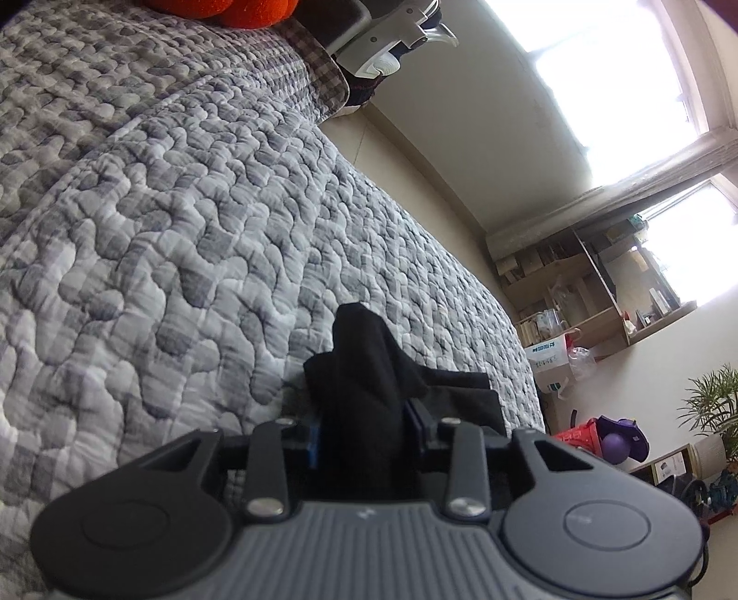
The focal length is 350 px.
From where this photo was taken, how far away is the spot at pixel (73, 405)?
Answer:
7.8 centimetres
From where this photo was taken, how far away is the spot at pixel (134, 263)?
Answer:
11.4 centimetres
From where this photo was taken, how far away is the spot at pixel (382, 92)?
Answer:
167.6 centimetres
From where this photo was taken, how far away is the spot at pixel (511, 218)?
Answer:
220.8 centimetres
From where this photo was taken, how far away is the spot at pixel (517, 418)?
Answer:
34.8 centimetres
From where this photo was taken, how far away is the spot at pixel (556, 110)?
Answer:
159.4 centimetres
